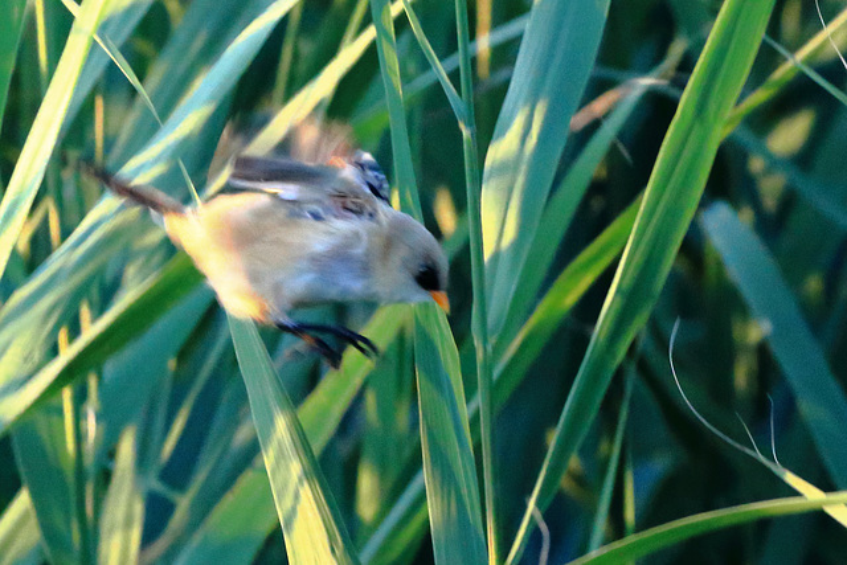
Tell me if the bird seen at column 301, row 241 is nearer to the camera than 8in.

No.

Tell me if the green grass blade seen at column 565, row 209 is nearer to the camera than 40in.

Yes.

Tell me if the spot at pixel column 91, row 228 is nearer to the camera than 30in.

Yes.

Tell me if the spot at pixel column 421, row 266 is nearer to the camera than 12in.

No.

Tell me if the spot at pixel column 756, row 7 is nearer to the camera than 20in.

Yes.

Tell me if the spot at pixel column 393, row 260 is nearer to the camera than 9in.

No.

